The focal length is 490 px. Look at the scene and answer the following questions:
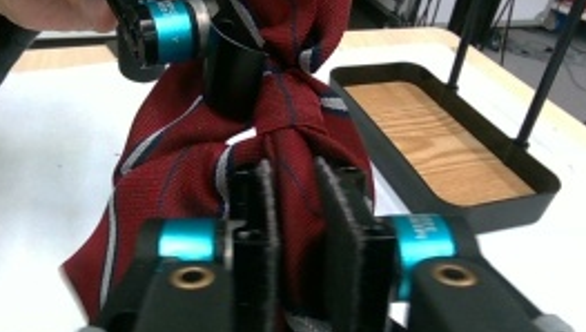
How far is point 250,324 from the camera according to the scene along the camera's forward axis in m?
0.08

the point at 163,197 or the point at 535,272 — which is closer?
the point at 163,197

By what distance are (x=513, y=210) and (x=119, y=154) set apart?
287 millimetres

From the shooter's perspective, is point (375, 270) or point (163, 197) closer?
point (375, 270)

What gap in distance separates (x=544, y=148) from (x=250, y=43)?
40.0cm

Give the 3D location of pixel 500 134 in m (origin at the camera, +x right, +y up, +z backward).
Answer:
(0.161, 0.024, -0.399)

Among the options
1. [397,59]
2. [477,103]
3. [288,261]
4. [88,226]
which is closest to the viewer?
[288,261]

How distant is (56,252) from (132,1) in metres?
0.22

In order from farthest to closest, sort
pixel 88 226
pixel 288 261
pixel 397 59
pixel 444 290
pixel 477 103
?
pixel 397 59 → pixel 477 103 → pixel 88 226 → pixel 288 261 → pixel 444 290

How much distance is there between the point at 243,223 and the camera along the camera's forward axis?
86 mm

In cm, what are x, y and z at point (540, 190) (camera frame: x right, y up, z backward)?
(17.5, -1.8, -36.3)

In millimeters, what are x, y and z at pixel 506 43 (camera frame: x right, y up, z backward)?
(1004, 579, -2425)

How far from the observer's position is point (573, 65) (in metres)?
2.30

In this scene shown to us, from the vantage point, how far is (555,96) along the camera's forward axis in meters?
2.05

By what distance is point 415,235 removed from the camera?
82 millimetres

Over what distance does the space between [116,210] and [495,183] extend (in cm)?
32.8

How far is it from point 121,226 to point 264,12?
2.63 inches

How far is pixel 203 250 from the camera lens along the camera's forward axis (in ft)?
0.26

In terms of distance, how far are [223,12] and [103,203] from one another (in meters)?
0.24

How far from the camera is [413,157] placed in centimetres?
39.3

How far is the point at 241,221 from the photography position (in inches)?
3.46

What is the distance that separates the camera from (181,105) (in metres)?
0.12

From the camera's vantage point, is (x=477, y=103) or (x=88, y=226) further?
(x=477, y=103)
